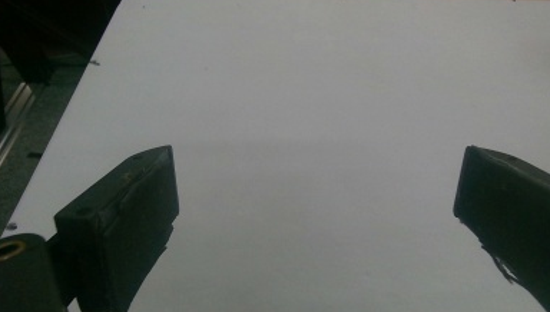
From where the picture was taken, the spot at pixel <267, 294> is about 5 inches away.
Of the spot at pixel <92, 15> and the spot at pixel <261, 163>, the one farther from the camera is the spot at pixel <92, 15>.
Of the two, the spot at pixel <341, 158> and the spot at pixel <202, 13>, the one nearest the camera is the spot at pixel <341, 158>.
Comparing the spot at pixel <391, 128> and the spot at pixel <489, 47>, the smaller distance from the camera belongs to the spot at pixel <391, 128>.
The spot at pixel <341, 158> and the spot at pixel <92, 15> are 49 inches apart.
